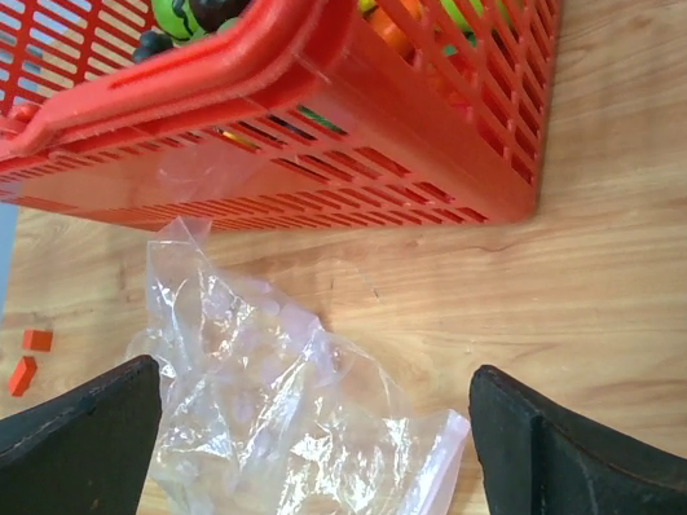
(1) My fingers vs the basket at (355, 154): how far apart, left to right?
Solution: Right: 0.013 meters
(2) In the direction the gripper is pointing, how far off is the basket?
Solution: 0.096 meters
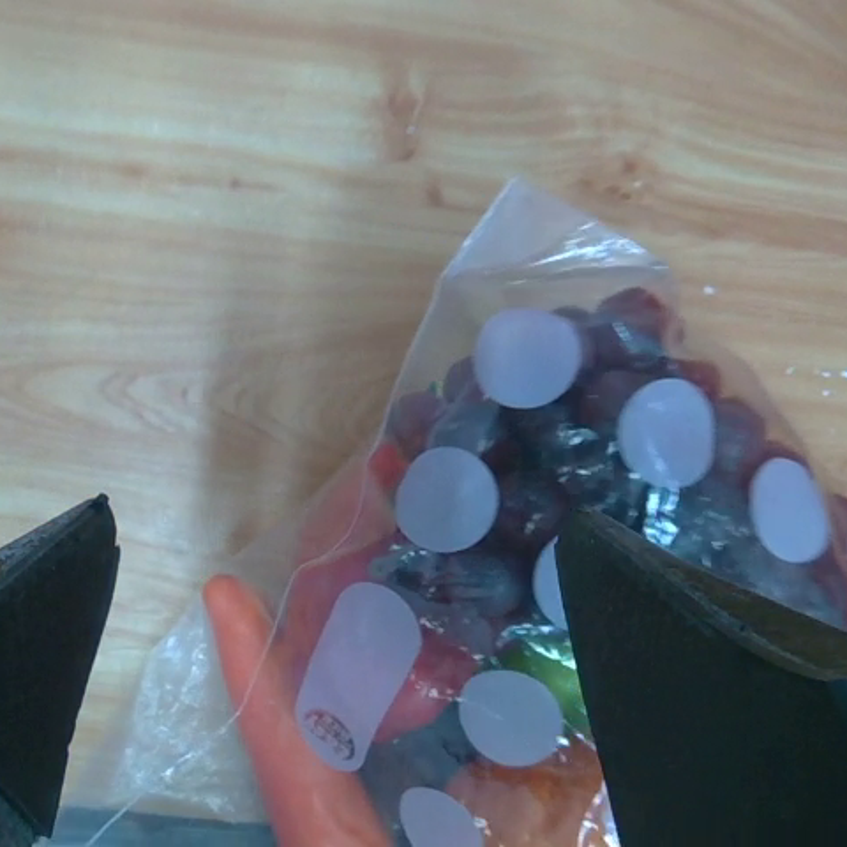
(3) My fingers vs the bag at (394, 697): how far apart, left to right?
Solution: Right: 0.015 meters
